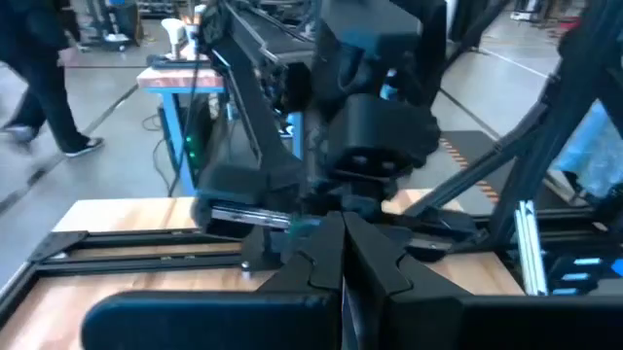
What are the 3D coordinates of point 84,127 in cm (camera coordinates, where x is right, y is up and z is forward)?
(-200.0, 43.4, 272.8)

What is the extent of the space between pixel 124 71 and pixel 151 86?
3442 mm

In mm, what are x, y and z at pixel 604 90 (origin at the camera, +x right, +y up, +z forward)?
(348, 103, 373)

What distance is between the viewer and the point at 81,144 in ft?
7.850

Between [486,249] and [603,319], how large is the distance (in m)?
0.564

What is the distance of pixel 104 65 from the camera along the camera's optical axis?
13.287 feet

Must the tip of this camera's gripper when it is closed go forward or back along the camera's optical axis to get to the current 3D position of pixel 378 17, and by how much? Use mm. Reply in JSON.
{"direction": "forward", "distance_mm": 91}

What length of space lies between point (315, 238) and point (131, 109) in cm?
357.3

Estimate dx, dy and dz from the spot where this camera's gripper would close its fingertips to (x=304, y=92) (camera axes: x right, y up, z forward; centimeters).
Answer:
(-1.8, 9.5, 17.3)

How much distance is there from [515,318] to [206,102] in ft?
7.840

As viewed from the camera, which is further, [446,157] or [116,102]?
[116,102]

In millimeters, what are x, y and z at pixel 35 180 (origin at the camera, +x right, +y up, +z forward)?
(-1867, -19, 2097)

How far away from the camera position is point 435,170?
7.466 feet

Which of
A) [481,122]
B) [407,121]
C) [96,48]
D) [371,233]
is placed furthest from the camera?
[96,48]

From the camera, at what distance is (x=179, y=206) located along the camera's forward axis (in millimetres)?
595

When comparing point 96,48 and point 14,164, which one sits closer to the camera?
point 14,164

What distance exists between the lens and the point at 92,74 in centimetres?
396.4

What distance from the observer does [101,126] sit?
9.108 feet

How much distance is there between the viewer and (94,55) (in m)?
4.419

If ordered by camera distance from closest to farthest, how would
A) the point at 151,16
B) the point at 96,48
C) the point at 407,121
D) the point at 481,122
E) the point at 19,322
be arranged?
the point at 407,121, the point at 19,322, the point at 481,122, the point at 96,48, the point at 151,16

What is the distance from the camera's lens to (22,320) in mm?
411

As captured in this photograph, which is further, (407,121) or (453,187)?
(453,187)

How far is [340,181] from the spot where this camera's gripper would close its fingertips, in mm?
113

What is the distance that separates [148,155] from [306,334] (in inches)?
106.05

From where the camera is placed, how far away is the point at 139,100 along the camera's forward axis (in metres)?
3.294

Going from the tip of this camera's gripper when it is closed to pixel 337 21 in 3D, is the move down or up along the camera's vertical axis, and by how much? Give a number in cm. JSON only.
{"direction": "up", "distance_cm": 11.9}

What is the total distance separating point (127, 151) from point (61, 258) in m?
2.273
